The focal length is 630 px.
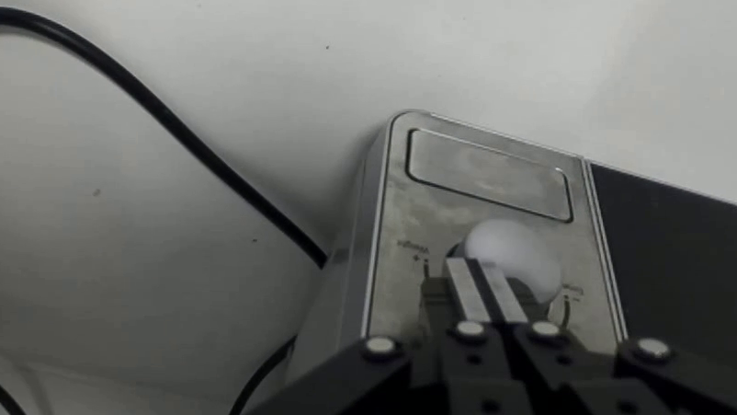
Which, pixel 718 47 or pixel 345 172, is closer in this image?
pixel 718 47

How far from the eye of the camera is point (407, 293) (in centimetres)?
17.6

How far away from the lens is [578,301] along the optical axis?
7.61 inches

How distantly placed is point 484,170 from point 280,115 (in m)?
0.091

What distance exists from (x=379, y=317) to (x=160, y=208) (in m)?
0.181

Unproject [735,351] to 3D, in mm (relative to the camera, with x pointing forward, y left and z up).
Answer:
(199, -114, -45)

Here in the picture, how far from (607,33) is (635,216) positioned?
65mm

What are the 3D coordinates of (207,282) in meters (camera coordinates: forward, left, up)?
(0.350, 0.091, -0.042)

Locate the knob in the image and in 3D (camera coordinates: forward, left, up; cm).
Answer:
[515,255], at (18.2, -4.2, -1.4)

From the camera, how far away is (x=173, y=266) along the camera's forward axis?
13.51 inches

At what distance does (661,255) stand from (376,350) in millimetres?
143

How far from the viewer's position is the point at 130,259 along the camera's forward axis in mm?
343

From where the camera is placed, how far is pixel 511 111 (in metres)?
0.251

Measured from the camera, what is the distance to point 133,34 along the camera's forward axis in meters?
0.241

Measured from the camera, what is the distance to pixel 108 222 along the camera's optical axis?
0.322 meters

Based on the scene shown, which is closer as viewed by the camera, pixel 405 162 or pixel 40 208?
pixel 405 162

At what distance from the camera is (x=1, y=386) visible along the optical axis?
1.374 ft

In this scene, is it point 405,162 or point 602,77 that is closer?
point 405,162
